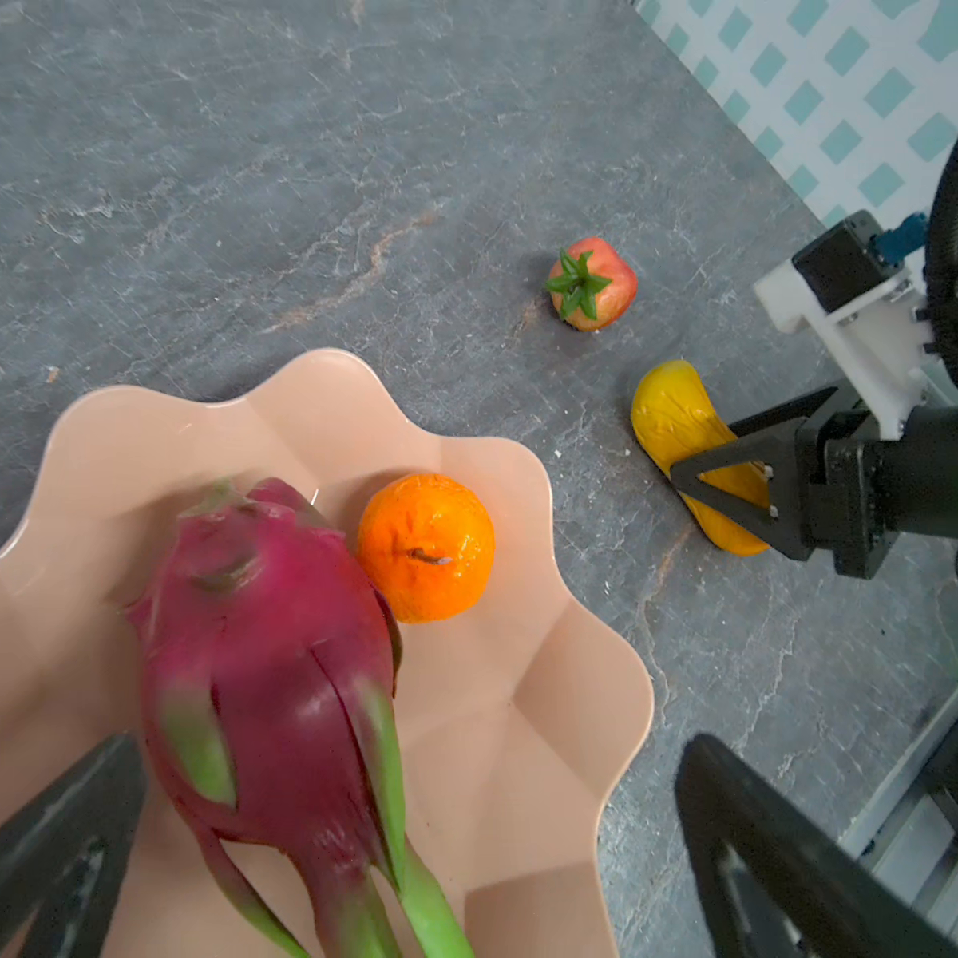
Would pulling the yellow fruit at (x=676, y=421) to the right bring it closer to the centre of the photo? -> no
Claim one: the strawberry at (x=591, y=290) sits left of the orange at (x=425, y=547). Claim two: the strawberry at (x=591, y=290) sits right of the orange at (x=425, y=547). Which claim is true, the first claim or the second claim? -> the second claim
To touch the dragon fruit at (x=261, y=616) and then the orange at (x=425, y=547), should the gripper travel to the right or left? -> right
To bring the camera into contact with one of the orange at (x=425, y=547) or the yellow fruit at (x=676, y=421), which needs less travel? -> the orange
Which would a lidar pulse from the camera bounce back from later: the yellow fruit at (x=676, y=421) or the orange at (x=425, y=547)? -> the yellow fruit
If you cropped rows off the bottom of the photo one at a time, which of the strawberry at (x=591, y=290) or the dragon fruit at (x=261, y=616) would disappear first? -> the dragon fruit
